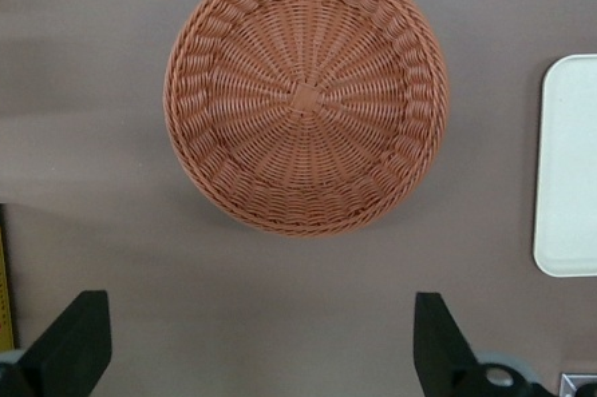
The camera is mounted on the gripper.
Robot, how far are your fingertips from the basket at x=305, y=95? No need to be exact. Tell me briefly. About 17 inches straight-line.
